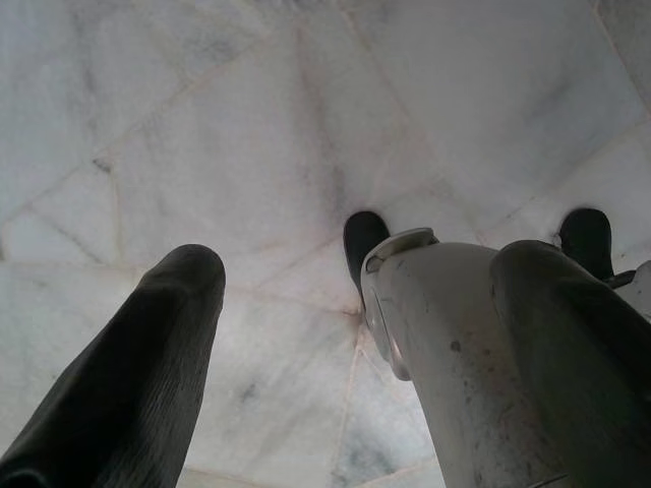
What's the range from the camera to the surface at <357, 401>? ~61.8 centimetres.
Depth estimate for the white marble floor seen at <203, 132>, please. ~58.8 centimetres.
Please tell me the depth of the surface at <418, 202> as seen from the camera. ~58.4 centimetres.
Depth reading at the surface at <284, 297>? ~60.7 centimetres.
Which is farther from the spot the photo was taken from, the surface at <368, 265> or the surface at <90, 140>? The surface at <90, 140>.
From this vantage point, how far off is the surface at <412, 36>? ~55.7 centimetres.
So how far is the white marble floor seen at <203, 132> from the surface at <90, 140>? ~17.0 centimetres.
